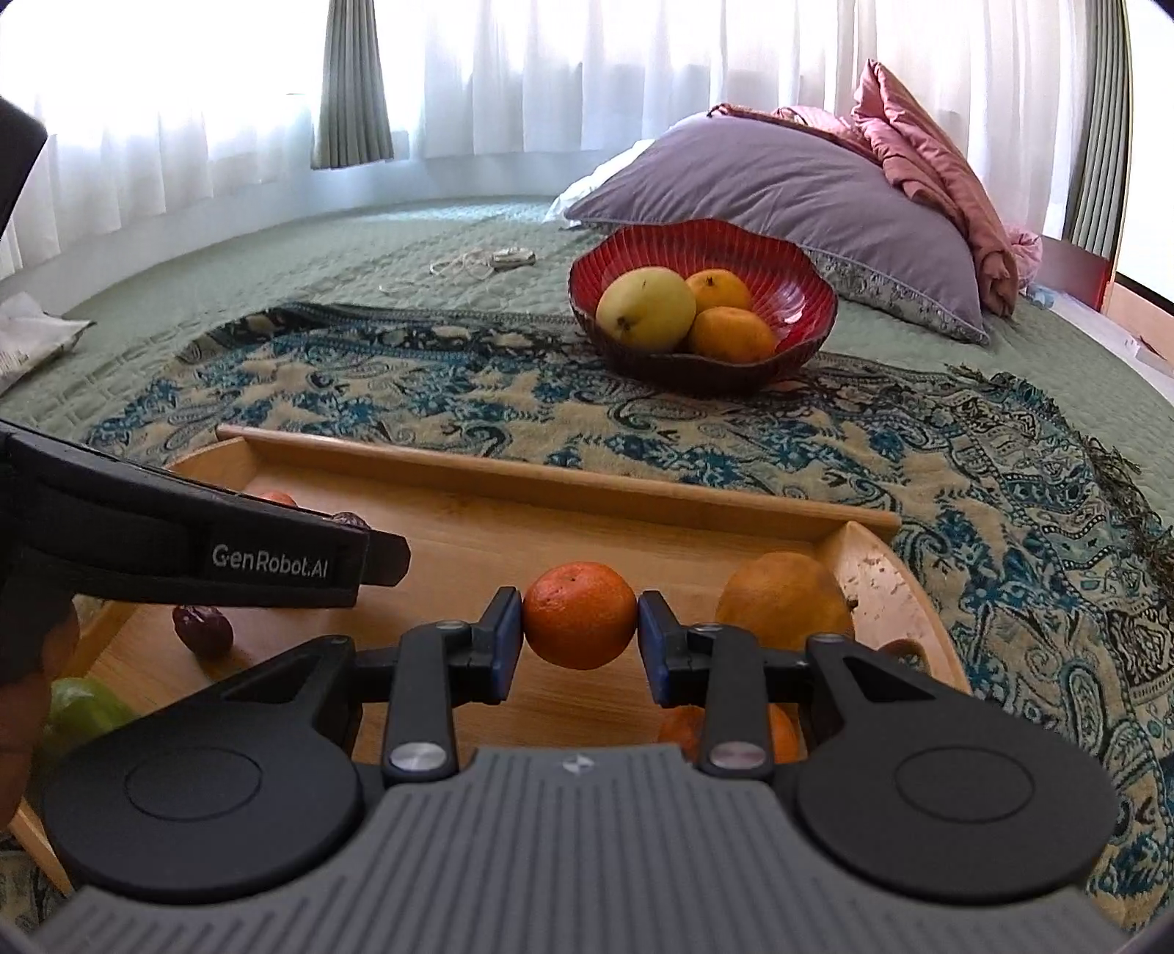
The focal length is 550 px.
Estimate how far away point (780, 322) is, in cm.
41.1
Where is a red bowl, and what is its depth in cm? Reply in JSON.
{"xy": [808, 294], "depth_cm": 41.1}
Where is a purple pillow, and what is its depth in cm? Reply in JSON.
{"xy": [793, 184], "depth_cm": 68.1}
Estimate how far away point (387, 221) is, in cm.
115.3
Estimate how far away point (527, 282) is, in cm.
63.2
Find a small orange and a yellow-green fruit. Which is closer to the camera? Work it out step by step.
Small orange: pixel (580, 613), depth ≈ 13.3 cm
Yellow-green fruit: pixel (646, 309), depth ≈ 37.5 cm
Comparison: 13.3 < 37.5
Closer to the camera: small orange
